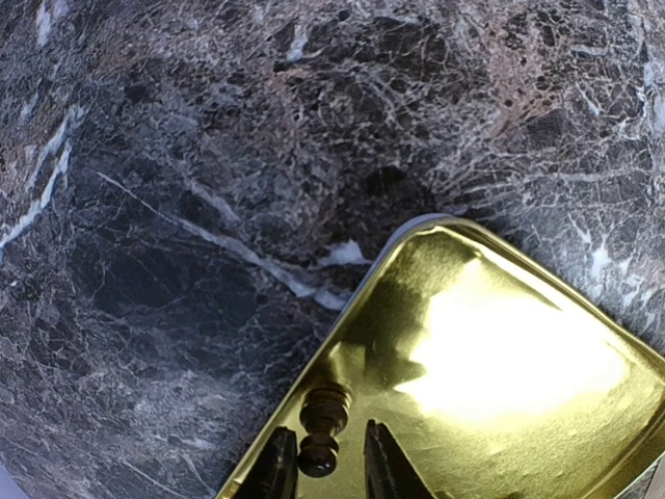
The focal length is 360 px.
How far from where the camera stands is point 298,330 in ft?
0.34

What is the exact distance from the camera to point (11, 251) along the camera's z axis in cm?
10.6

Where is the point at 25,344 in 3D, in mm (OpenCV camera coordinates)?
(-139, 44, 121)

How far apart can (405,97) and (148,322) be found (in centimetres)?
10.3

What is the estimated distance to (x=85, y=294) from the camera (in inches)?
4.22

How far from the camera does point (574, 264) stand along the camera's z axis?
8.8 centimetres

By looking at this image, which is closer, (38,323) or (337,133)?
(337,133)

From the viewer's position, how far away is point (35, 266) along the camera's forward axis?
0.11 metres

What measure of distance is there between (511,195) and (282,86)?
65 mm

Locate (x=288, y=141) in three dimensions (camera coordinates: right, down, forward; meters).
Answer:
(-0.009, -0.027, 0.086)

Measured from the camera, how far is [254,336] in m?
0.10

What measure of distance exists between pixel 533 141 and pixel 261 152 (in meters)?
0.07

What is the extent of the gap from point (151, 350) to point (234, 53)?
3.85 inches

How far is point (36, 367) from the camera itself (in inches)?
4.93

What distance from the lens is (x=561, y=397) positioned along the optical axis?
0.10 metres

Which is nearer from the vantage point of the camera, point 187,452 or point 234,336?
point 234,336

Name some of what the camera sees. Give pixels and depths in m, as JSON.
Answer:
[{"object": "gold tray", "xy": [499, 364], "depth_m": 0.098}]
